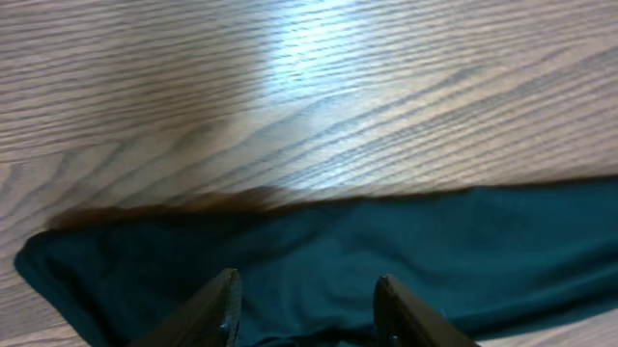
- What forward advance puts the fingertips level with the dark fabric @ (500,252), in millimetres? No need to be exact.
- 130 millimetres
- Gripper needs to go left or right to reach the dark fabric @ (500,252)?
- right
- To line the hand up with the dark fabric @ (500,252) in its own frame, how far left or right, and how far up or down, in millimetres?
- right by 156 millimetres, then down by 97 millimetres
